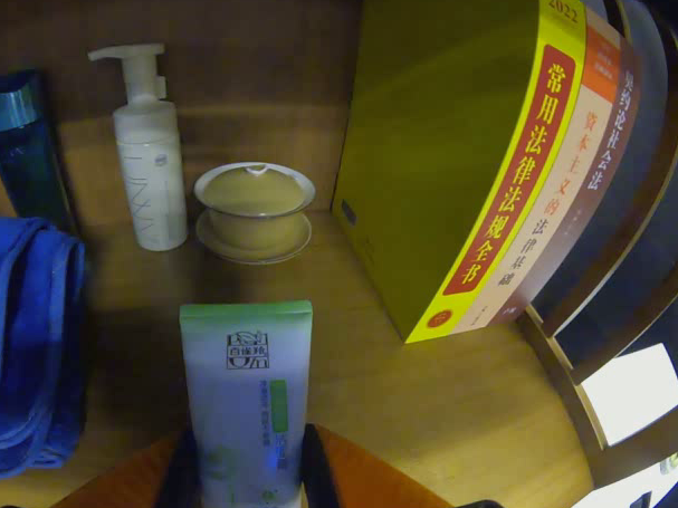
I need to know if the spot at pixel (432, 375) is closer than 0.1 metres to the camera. no
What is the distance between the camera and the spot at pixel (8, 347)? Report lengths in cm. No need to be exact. The camera is 14 centimetres from the spot at pixel (8, 347).
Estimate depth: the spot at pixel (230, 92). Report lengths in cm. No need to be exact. The camera is 28 centimetres from the spot at pixel (230, 92).
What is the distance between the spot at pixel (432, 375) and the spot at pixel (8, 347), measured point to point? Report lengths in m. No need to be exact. My estimate is 0.30 metres.
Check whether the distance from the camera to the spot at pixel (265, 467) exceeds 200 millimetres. no
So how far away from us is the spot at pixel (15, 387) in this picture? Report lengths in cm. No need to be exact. That's 13 centimetres.
